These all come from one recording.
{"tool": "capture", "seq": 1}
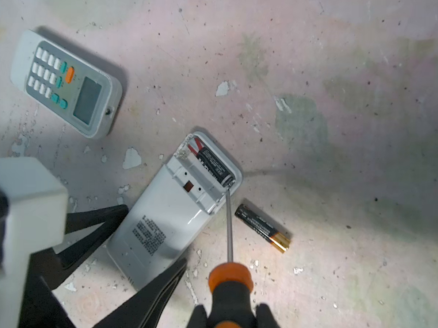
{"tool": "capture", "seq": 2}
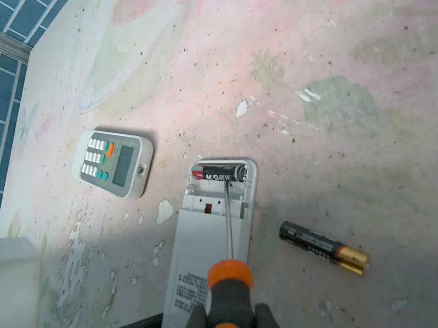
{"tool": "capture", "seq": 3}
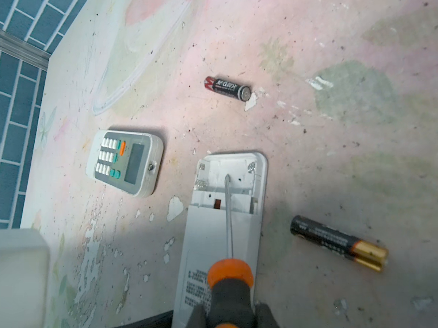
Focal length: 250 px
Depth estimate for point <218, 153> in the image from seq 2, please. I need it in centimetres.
18.5 cm

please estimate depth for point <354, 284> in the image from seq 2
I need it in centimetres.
11.3 cm

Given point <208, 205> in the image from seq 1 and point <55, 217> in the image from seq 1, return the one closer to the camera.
point <55, 217> in the image from seq 1

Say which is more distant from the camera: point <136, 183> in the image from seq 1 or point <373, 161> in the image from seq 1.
point <136, 183> in the image from seq 1

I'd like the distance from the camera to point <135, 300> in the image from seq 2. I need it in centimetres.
20.4 cm

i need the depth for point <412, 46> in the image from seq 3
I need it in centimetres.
11.7 cm

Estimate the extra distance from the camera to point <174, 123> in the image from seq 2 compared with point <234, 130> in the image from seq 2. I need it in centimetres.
4.5 cm

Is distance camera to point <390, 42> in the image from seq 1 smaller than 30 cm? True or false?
true

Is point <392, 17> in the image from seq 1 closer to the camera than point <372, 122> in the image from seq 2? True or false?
false

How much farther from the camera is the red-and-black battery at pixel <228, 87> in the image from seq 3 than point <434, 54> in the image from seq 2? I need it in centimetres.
6.3 cm

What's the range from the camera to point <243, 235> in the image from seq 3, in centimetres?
14.3 cm

